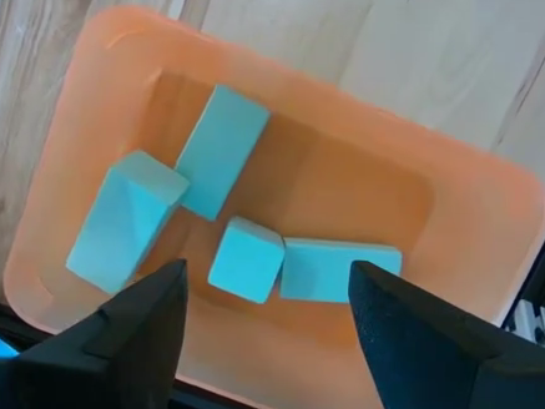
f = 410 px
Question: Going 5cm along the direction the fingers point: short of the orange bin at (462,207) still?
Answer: yes

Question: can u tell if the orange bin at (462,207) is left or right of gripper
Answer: right

